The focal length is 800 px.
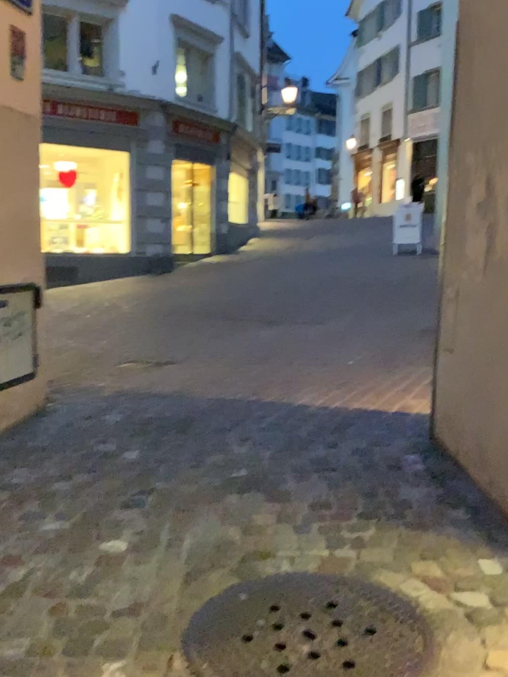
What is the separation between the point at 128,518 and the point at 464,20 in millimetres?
2313

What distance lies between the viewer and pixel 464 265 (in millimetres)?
3301

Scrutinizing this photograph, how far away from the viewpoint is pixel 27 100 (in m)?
4.47

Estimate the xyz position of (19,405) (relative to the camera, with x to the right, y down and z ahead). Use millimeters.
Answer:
(-1303, 370, 4492)

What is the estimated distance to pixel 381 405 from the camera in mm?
4505

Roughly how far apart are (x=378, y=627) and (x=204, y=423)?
2.15 metres

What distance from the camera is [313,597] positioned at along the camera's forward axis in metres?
2.51

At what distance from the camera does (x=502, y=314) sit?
3005 mm

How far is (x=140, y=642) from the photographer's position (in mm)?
2265

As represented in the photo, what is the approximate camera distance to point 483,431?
10.4ft

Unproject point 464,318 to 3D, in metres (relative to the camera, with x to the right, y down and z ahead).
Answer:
(0.87, -0.08, 3.34)

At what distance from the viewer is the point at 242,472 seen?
3559 mm

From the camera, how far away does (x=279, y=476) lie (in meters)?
3.49

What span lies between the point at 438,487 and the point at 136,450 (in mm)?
1466

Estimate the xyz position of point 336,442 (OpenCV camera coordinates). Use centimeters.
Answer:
(41, 51, 398)

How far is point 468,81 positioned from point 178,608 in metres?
2.24
